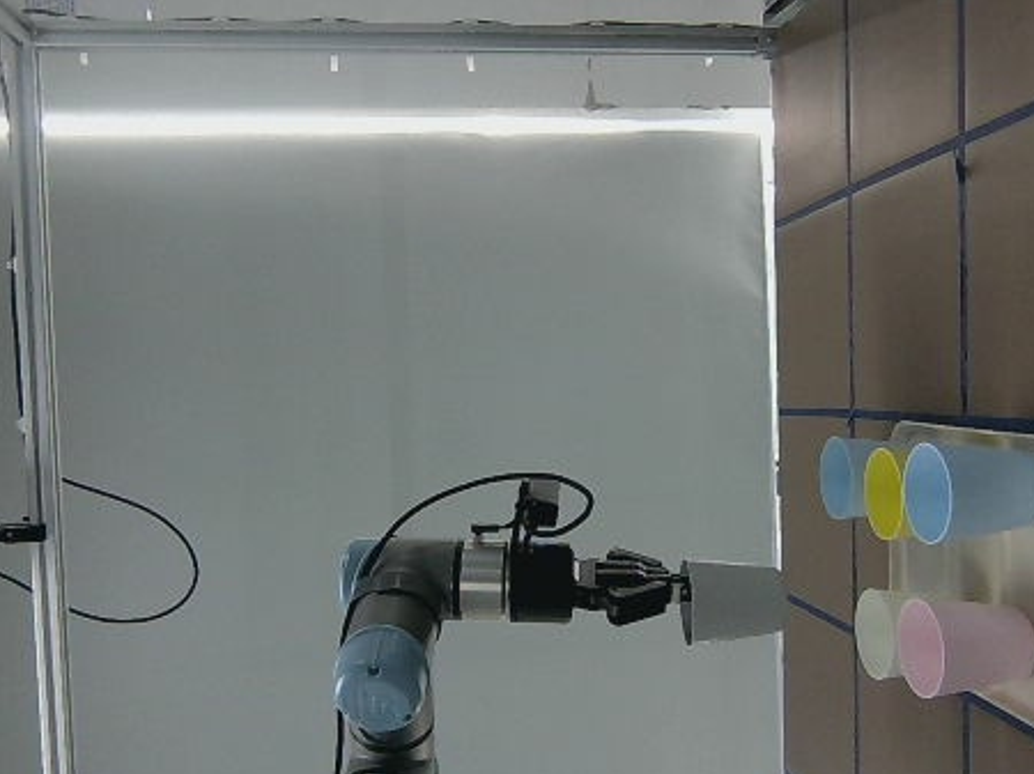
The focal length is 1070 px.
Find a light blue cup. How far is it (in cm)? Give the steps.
Location: (963, 490)
Edges: (976, 446), (976, 536)
Apparent size = 536 - 446 = 90 px
Actual size ≈ 6.7 cm
Depth = focal length × actual size / apparent size = 1070 × 6.7 / 90 = 79.7 cm
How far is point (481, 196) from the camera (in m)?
2.51
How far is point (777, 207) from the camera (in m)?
1.36
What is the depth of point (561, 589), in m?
0.93
